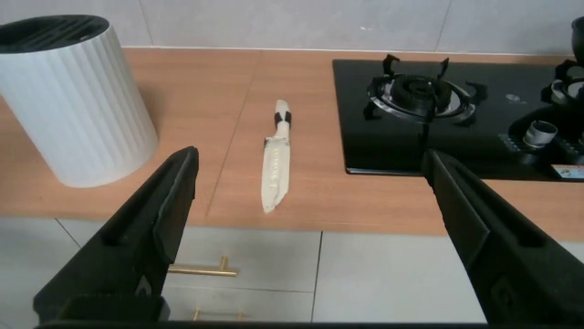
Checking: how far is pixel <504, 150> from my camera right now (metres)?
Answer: The camera is 0.520 m from pixel <504, 150>.
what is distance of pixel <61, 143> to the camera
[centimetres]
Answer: 37.4 cm.
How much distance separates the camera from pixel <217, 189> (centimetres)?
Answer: 43.7 cm or so.
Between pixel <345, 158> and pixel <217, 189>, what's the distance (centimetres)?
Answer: Estimated: 21.0 cm.
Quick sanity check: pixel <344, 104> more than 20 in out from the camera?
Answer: Yes
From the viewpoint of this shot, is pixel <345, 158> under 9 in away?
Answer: No
